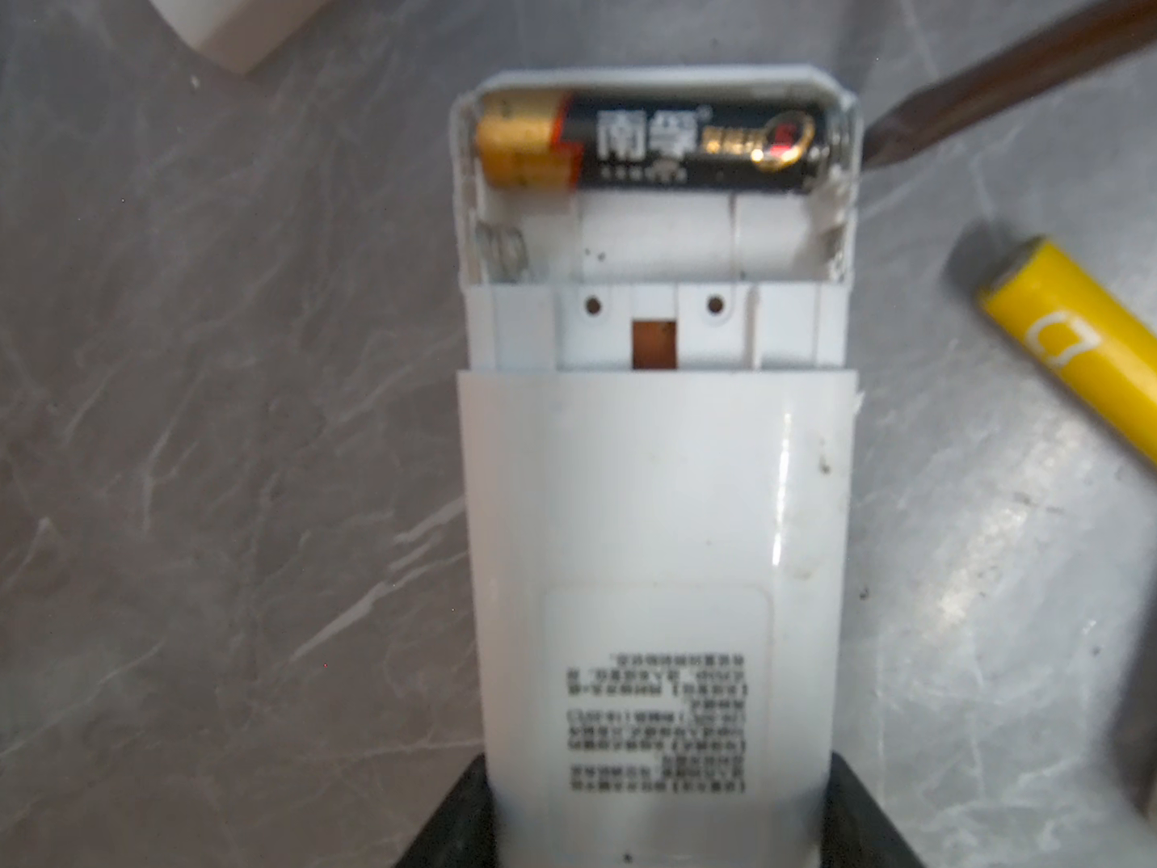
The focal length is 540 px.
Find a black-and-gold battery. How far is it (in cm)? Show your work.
Position in the image: (551, 139)
Edge pixels: (475, 136), (833, 155)
Span in pixels = √((833 - 475)² + (155 - 136)²) = 359 px
Actual span ≈ 4.5 cm
Depth = focal length × actual span / span in pixels = 540 × 4.5 / 359 = 6.8 cm
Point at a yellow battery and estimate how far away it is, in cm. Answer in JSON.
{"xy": [1046, 301], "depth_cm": 6.7}
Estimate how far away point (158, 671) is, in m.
0.13
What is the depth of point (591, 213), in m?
0.07
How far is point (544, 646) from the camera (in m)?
0.07
